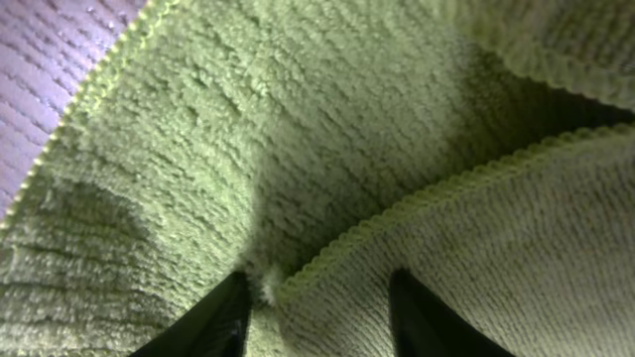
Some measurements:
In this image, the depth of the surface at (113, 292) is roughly 7.8 cm.
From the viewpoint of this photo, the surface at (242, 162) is 7.2 cm away.
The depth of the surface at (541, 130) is 7.6 cm.
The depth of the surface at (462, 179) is 8.0 cm.
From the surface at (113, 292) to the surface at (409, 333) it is 7.2 cm.
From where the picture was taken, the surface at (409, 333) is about 7.6 cm away.
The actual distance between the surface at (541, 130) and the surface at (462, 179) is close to 2.1 cm.
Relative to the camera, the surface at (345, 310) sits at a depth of 9.6 cm.
